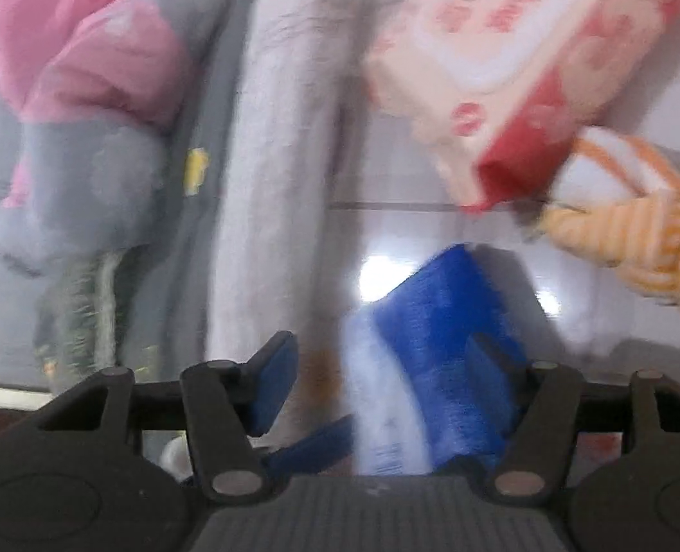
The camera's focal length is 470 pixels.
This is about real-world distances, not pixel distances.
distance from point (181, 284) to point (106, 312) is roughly 8 inches
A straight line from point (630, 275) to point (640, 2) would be 4 inches long.
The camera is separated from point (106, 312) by 22 inches.
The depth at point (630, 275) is 6 inches.
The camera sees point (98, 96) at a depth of 17 inches.
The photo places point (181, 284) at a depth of 16 inches.
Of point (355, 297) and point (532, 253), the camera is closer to point (532, 253).
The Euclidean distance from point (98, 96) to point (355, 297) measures 14 inches.
